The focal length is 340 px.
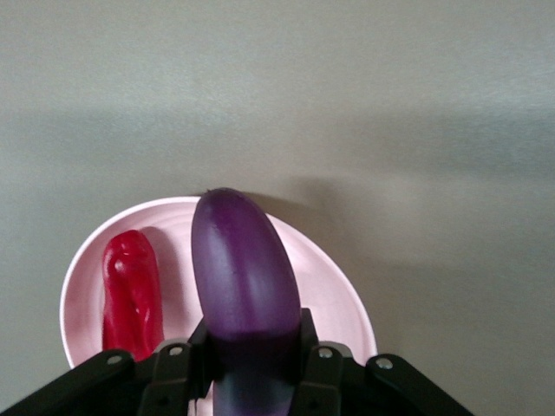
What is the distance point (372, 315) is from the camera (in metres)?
0.20

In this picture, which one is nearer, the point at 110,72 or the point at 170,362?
the point at 170,362

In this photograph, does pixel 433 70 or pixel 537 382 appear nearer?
pixel 433 70

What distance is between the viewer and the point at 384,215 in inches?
7.38

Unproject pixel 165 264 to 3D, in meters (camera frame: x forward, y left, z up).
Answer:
(0.215, 0.074, -0.034)

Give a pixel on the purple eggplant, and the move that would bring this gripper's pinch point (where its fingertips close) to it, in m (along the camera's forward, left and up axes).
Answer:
(243, 269), offset (-0.052, 0.002, 0.043)

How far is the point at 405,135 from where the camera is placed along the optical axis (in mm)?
176

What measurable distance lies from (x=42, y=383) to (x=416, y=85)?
348 mm

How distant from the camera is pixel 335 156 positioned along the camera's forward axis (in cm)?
18.4

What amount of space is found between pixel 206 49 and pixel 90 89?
0.08 metres

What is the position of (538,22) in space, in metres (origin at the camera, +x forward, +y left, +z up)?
(0.153, -0.118, 0.086)

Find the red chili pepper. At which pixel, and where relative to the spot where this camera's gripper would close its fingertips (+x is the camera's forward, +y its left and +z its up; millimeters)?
(132, 295), offset (29, 75, 14)

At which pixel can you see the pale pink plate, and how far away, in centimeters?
(337, 290), 18.6 centimeters

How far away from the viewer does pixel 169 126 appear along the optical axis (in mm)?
197

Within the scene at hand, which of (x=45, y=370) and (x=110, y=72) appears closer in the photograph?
(x=110, y=72)

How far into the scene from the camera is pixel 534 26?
0.15 m

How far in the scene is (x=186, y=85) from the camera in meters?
0.19

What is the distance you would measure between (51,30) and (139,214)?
0.12 m

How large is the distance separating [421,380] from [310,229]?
0.351ft

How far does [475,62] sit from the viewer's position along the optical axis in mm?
161
